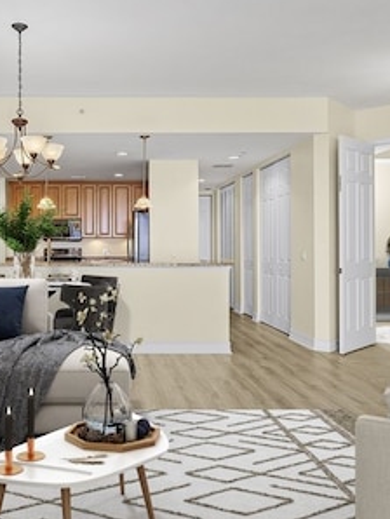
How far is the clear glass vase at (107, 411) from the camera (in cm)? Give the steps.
Edge pixels: (110, 381), (110, 435)
True span ≈ 21.6 cm
Span in pixels = 435 - 381 = 54 px
Focal length ≈ 650 px
Distance from the camera = focal length * true span / span in pixels = 650 * 21.6 / 54 = 260.0 cm
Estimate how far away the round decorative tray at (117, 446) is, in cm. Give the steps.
Edge pixels: (64, 437), (160, 439)
True span ≈ 37.4 cm
Span in pixels = sqrt((160 - 64)^2 + (439 - 437)^2) = 96 px
Distance from the camera = focal length * true span / span in pixels = 650 * 37.4 / 96 = 253.2 cm
